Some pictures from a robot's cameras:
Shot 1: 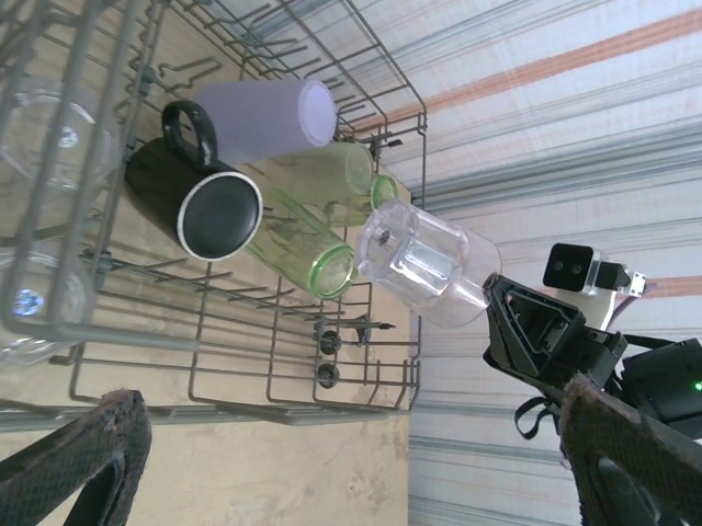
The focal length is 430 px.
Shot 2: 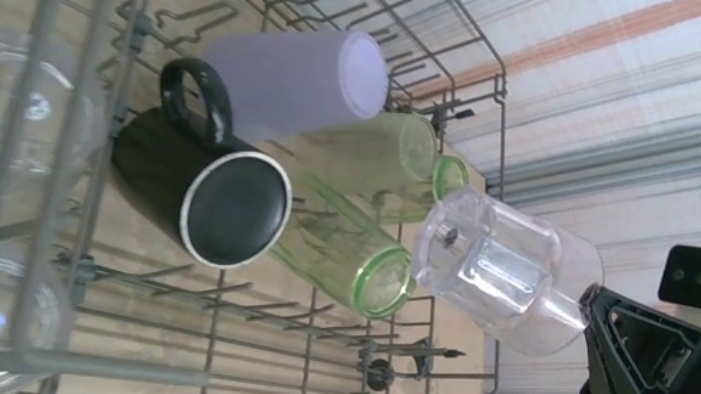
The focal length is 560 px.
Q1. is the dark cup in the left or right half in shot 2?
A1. left

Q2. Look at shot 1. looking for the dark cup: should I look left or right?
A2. left

